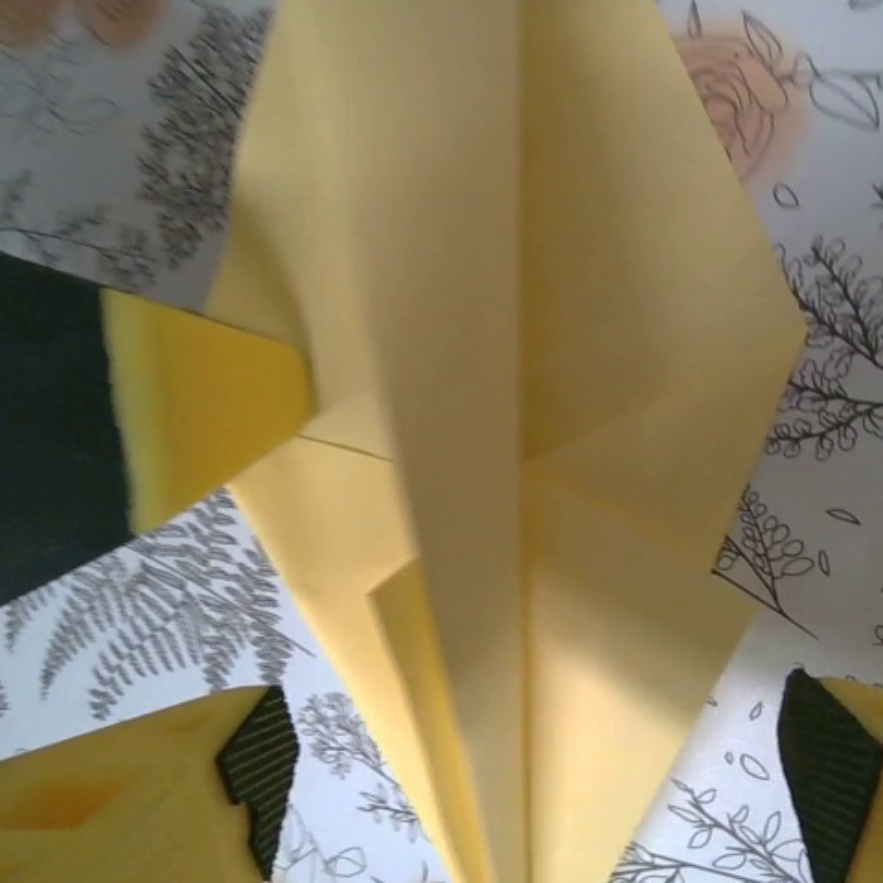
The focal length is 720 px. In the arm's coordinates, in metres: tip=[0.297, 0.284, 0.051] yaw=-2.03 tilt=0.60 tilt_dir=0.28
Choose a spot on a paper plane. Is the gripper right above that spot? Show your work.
Paper plane: pixel (545, 368)
Where the gripper would land: (611, 652)
Error right in the image ≈ -0.011 m
Error up in the image ≈ 0.047 m
Image right, in the arm's axes = (cos(yaw), sin(yaw)) = (cos(-2.03), sin(-2.03)) = (-0.443, -0.896)
Image up, in the arm's axes = (-sin(yaw), cos(yaw)) = (0.896, -0.443)
Move = error right · image right + error up · image up = -0.011 · (-0.443, -0.896) + 0.047 · (0.896, -0.443) = (0.047, -0.011) m
Target = tip + move = (0.297, 0.284) + (0.047, -0.011) = (0.344, 0.273) m
Distance to move = √(0.047² + (-0.011)²) = 0.048 m
Lined up (within 0.02 m)? 0.048 ≥ 0.02, so no
